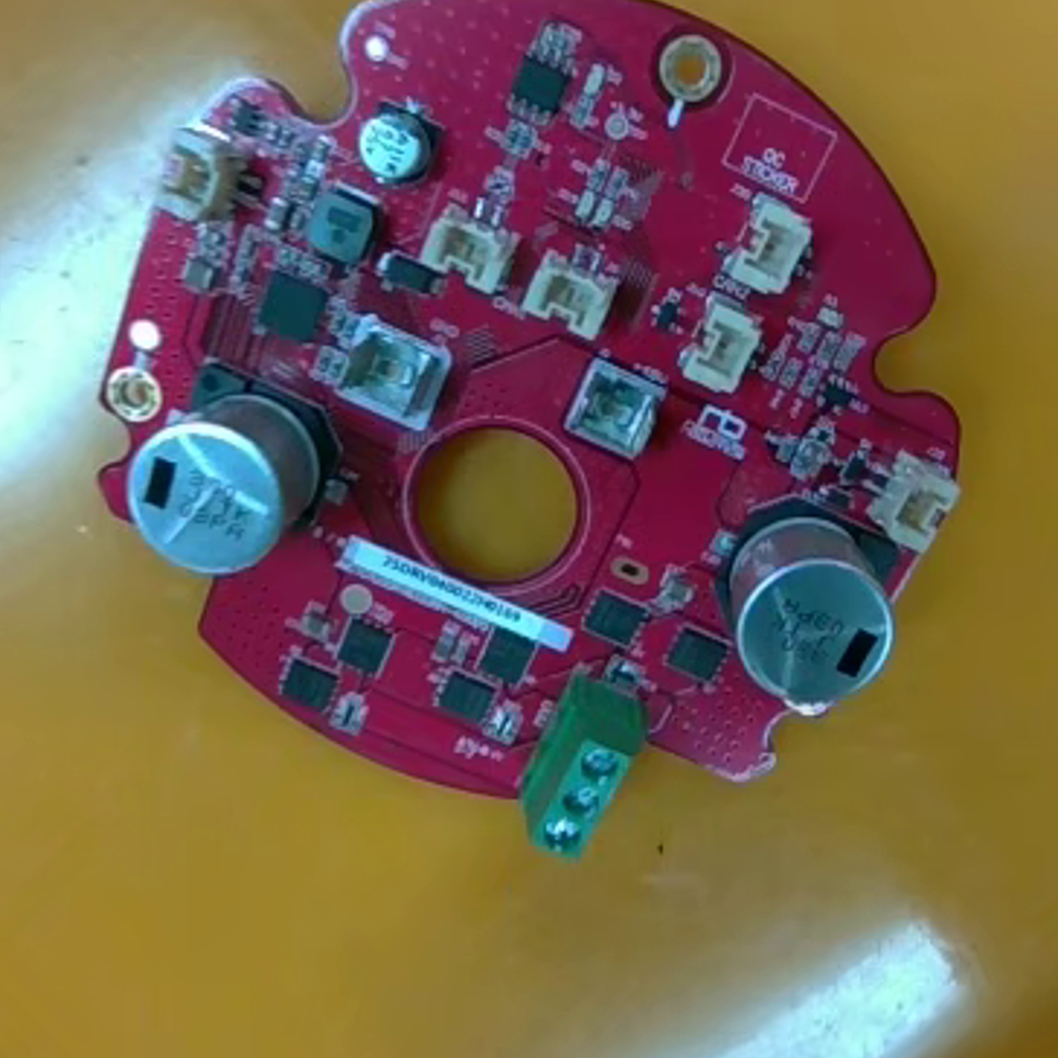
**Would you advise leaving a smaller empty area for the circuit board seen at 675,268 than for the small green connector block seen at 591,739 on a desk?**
no

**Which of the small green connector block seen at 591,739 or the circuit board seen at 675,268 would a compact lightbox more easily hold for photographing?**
the small green connector block

